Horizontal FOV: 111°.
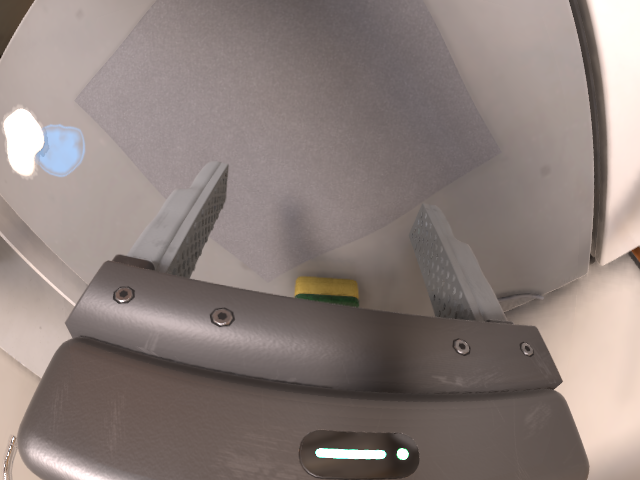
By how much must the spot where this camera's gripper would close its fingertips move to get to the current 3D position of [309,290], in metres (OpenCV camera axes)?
(-0.012, 0.068, 0.169)

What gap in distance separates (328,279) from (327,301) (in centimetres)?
2.8

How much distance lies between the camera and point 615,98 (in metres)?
0.194

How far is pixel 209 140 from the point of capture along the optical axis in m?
0.242

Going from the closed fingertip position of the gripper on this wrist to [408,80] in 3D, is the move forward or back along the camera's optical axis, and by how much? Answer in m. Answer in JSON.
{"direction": "forward", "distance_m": 0.058}

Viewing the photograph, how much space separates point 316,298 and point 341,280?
0.118 ft

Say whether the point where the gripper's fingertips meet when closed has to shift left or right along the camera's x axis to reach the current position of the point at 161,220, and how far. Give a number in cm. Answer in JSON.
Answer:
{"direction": "left", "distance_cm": 5.3}

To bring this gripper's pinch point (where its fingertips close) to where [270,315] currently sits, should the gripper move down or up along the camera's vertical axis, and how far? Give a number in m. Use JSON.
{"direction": "down", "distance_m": 0.033}

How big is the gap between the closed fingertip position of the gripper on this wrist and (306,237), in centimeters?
15.3

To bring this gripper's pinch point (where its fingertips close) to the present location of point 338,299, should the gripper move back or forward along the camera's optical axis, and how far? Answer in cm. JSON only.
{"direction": "forward", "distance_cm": 16.3}

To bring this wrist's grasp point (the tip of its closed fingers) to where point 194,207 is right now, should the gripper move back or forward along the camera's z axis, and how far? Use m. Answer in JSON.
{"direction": "back", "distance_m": 0.044}

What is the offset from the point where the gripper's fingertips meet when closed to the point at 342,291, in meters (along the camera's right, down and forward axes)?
(0.020, 0.069, 0.171)

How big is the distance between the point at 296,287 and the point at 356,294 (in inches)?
2.37

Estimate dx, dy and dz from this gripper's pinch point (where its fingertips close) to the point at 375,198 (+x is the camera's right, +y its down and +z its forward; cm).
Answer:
(4.5, -1.7, 12.3)

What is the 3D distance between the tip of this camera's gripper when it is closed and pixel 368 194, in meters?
0.128

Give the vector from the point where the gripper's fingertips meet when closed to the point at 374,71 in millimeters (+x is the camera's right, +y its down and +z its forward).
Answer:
(36, -99, 55)

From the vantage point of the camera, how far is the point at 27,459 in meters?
0.027

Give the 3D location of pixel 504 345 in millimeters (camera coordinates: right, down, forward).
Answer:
(44, 25, 67)

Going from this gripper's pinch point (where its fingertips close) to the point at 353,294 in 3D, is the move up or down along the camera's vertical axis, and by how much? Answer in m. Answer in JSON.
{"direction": "down", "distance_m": 0.072}

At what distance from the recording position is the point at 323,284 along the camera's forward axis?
328 mm
